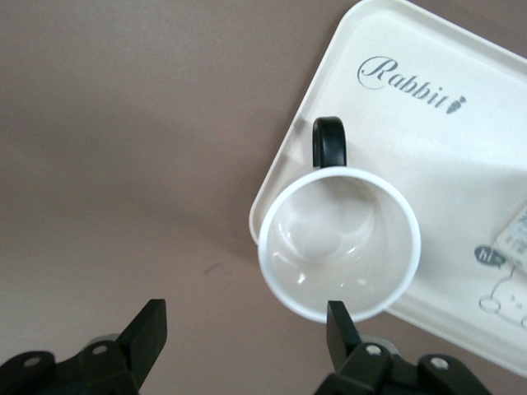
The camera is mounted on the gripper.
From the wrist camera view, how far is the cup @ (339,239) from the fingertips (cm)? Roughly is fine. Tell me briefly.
Something like 13 centimeters.
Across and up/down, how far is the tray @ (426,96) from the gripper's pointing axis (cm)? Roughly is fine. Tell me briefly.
The gripper should go 14 centimeters right and 14 centimeters up.
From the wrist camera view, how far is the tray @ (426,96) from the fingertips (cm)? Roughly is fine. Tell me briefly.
Something like 22 centimeters.
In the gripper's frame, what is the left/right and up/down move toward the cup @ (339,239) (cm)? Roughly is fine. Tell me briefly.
The gripper should go 7 centimeters right and 2 centimeters up.
